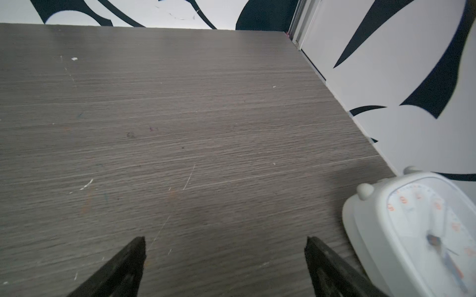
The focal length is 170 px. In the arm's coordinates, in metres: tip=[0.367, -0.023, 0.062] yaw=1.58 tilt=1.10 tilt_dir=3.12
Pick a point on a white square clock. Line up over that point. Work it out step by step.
White square clock: at (424, 231)
Spot straight below the gripper: (221, 256)
Offset right in the image ≈ 0.145 m
Offset up in the image ≈ 0.011 m
Image right, in the arm's axes = (cos(yaw), sin(yaw)) = (cos(1.58), sin(1.58)) = (-0.009, 1.000)
Image up, in the arm's axes = (-sin(yaw), cos(yaw)) = (-1.000, -0.009)
Move = offset right * image right + offset up * image up = 0.145 * (-0.009, 1.000) + 0.011 * (-1.000, -0.009) = (-0.012, 0.145) m
New position = tip + move = (0.367, -0.023) + (-0.012, 0.145) = (0.355, 0.122) m
Distance to move = sqrt((-0.012)^2 + 0.145^2) = 0.145 m
Already lined up (within 0.02 m)? 0.145 >= 0.02, so no
